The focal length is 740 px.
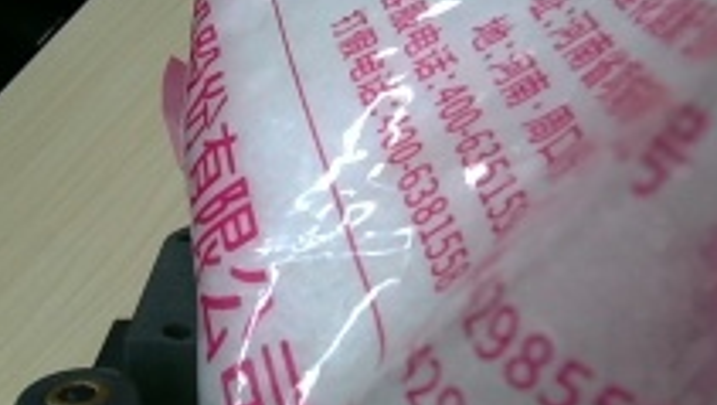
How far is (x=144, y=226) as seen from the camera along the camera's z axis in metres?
0.300

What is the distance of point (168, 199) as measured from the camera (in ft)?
0.988

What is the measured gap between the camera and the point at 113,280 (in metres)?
0.289

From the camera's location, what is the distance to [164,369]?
8.1cm

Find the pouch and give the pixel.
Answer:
[596, 267]

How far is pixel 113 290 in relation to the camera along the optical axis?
285 millimetres

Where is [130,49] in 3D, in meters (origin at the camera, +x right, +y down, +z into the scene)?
(-0.126, -0.084, 0.406)

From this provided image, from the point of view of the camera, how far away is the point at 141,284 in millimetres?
278

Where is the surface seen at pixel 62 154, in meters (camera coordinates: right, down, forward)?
(-0.155, -0.025, 0.378)

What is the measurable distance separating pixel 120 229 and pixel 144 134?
0.186 feet

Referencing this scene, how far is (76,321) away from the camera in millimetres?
287

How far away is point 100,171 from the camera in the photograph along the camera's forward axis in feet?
1.139
